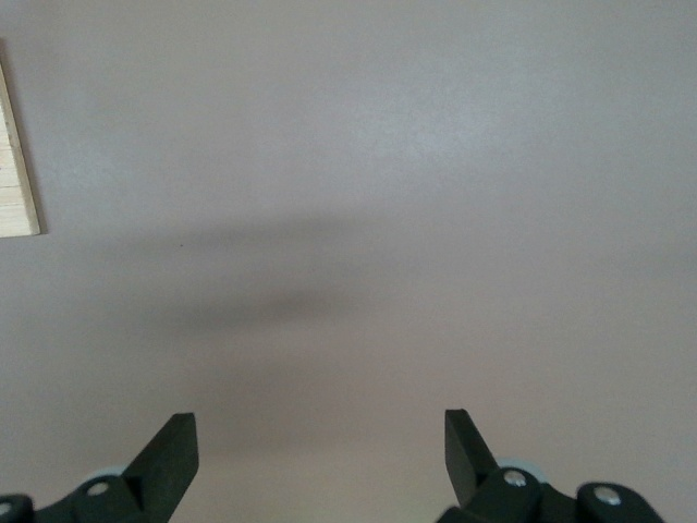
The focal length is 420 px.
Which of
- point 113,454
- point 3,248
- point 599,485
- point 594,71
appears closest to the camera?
point 599,485

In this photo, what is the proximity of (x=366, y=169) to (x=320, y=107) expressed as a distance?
92mm

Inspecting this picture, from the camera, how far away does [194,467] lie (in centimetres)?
15.1

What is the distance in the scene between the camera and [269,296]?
22.16 inches

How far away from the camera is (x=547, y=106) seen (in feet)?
1.635

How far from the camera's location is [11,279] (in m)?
0.567

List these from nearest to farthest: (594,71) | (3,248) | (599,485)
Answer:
1. (599,485)
2. (594,71)
3. (3,248)

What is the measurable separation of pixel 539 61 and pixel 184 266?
506 millimetres

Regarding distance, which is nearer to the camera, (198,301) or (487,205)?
(487,205)

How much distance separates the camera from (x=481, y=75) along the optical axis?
0.493 m

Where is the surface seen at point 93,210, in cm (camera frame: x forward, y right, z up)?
(54.3, -33.5, 6.8)

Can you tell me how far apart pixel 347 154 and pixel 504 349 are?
0.333 meters

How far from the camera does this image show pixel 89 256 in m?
0.557

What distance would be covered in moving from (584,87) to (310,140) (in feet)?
1.082

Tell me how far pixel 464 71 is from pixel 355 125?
14.2 cm

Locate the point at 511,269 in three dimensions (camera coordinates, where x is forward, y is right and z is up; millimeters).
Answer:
(545, 207, -8)

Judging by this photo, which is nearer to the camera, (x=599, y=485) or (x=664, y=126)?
(x=599, y=485)

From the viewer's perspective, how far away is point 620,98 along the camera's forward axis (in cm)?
49.4

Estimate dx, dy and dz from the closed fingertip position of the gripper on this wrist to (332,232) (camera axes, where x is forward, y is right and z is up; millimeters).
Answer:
(377, -13, 99)

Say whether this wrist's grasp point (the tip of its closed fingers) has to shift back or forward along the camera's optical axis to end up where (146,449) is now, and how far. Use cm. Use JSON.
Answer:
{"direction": "back", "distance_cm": 4.1}

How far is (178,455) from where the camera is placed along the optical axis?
132 millimetres

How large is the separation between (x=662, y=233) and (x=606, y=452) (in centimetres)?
32.0

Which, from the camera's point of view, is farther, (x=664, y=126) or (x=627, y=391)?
(x=627, y=391)

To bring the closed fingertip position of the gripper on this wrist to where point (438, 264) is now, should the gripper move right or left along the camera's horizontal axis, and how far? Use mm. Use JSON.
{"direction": "right", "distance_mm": 123}

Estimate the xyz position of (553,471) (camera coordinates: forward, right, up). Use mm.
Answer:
(611, 296, -304)

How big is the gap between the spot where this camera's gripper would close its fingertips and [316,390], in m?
0.446

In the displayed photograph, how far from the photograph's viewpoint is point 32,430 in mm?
619
